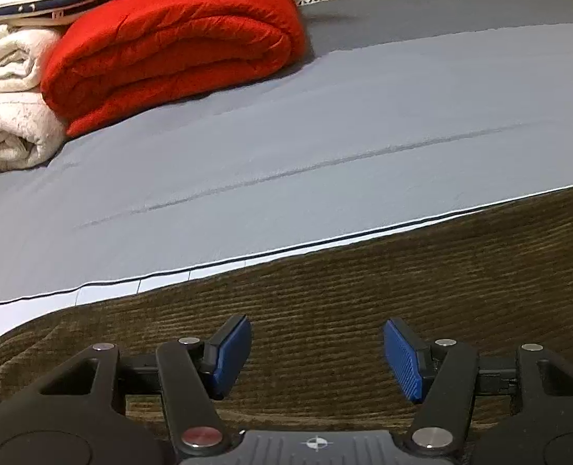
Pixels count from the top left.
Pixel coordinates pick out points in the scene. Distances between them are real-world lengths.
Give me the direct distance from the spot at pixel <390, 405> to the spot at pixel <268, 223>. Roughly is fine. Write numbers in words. Ten inches
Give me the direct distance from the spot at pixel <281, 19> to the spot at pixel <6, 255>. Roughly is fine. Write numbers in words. Twenty-seven inches
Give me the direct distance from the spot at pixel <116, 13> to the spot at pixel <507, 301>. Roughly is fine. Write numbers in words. Thirty-two inches
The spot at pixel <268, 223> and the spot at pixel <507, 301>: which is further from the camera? The spot at pixel <268, 223>
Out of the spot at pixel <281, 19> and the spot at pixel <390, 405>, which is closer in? The spot at pixel <390, 405>
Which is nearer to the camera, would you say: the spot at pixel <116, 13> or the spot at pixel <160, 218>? The spot at pixel <160, 218>
